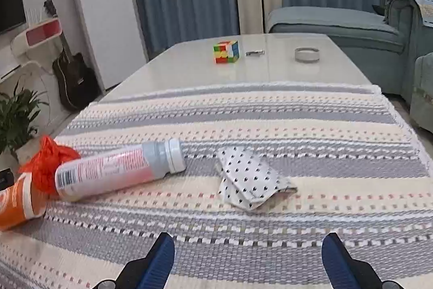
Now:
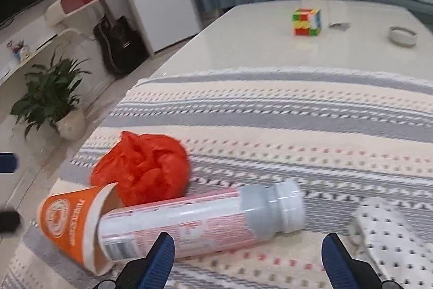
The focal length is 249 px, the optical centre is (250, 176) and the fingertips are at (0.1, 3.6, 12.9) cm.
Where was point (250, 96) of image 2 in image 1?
[169, 107]
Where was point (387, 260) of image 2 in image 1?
[239, 178]
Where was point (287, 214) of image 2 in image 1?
[170, 159]
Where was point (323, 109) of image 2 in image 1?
[220, 109]
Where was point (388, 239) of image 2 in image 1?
[240, 165]
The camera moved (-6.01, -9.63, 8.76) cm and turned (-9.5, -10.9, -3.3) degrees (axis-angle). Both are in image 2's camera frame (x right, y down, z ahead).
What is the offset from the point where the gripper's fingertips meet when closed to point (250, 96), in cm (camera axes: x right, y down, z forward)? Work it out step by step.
Match in image 1: (169, 107)
Lens distortion: too large to triangulate
Depth by eye: about 34.8 cm
Right of the camera: about -0.1 cm
Down from the camera: about -11.6 cm
From the fingertips = (right, down, depth) - fingertips = (-0.1, -11.6, 34.8) - (0.1, 3.6, 12.9) = (-0.2, -15.2, 21.9) cm
Between the fingers? no
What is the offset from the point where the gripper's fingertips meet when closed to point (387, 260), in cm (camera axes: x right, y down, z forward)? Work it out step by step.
Match in image 1: (239, 178)
Lens distortion: too large to triangulate
Depth by eye: about 14.5 cm
Right of the camera: about 9.4 cm
Down from the camera: about 5.8 cm
From the fingertips = (right, down, depth) - fingertips = (9.4, 5.8, 14.5) - (0.1, 3.6, 12.9) = (9.3, 2.2, 1.6) cm
Between the fingers? no
